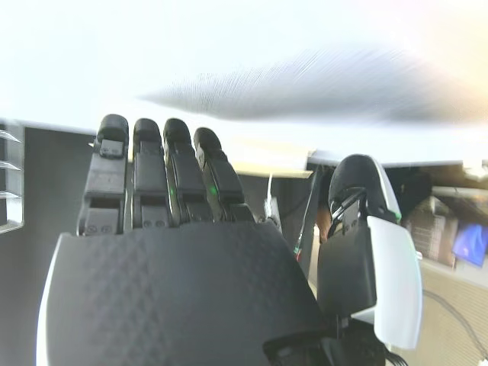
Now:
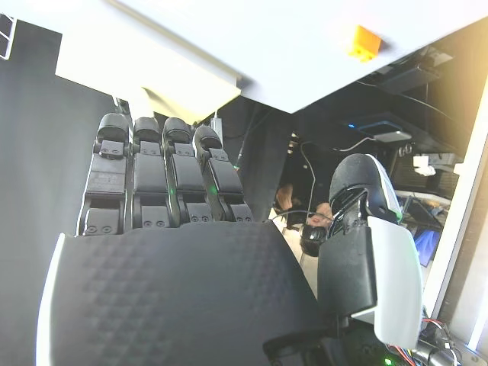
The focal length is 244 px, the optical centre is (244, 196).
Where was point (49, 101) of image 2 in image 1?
[65, 196]
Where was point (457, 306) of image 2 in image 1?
out of view
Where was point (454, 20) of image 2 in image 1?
out of view
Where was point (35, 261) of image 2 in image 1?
out of view
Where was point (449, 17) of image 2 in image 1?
out of view
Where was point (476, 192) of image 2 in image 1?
out of view
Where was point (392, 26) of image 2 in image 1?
out of view
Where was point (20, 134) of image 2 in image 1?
[41, 245]
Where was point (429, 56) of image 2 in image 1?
out of view
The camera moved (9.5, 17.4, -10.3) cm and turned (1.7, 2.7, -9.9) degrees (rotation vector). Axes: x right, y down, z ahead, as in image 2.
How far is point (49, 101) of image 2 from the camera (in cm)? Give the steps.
Match in image 1: (65, 196)
Lens distortion: too large to triangulate
Depth ≈ 54.1 cm
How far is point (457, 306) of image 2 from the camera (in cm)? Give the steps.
Match in image 1: out of view, so can't triangulate
Depth ≈ 33.3 cm
